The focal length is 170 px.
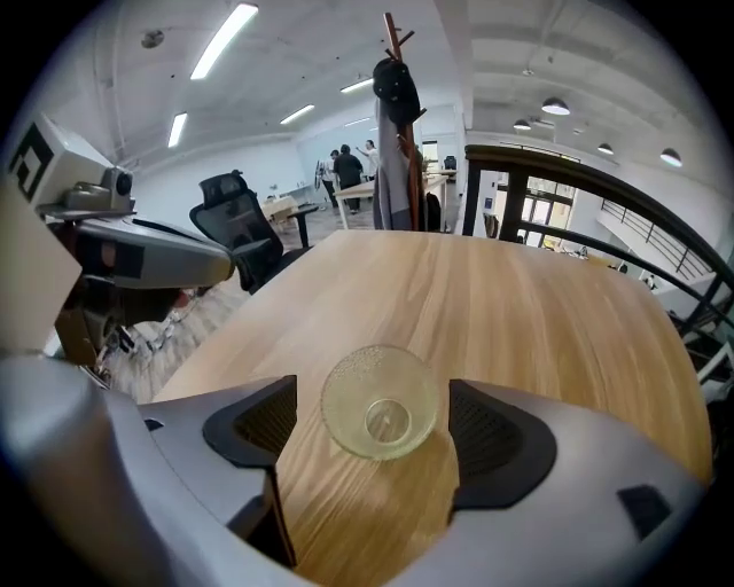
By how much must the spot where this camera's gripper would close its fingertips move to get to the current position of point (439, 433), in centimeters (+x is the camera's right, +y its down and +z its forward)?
(8.0, 9.1, 3.4)

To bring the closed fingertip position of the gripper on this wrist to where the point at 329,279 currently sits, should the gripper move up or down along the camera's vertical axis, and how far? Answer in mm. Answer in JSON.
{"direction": "up", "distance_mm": 88}

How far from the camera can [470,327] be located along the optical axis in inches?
9.12

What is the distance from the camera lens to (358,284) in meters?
0.358

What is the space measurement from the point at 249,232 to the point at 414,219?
0.983 metres

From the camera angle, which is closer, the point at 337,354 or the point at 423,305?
the point at 337,354

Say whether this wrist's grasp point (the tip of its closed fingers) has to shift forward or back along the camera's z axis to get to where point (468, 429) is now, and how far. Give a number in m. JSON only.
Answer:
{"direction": "back", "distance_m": 0.052}

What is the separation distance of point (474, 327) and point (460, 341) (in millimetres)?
35

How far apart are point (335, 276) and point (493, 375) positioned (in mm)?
351

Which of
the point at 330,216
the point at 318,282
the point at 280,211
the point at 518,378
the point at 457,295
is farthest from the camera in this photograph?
the point at 330,216

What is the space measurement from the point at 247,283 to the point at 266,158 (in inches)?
208.02

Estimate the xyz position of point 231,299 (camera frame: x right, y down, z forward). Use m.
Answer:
(-1.754, 0.072, 1.860)

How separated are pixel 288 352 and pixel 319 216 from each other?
4.655m

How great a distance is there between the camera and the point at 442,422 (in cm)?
14.9

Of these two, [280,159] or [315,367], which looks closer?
[315,367]

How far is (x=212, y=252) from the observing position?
8.9 cm

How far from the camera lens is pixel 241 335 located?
298mm

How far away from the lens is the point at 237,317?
1.128ft

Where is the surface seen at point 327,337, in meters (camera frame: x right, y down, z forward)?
(-0.065, 0.069, 0.265)

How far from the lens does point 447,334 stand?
23.1 centimetres

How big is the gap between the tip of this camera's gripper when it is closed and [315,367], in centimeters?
14.6

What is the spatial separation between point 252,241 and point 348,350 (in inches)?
42.17

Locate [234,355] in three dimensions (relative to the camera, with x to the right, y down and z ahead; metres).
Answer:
(-0.246, 0.113, 0.260)

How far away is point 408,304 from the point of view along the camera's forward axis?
29.0 centimetres

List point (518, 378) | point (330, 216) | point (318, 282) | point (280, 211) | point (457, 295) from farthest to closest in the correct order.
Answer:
point (330, 216), point (280, 211), point (318, 282), point (457, 295), point (518, 378)

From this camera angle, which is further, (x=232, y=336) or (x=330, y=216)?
(x=330, y=216)

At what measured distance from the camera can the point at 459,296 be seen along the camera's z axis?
11.12 inches
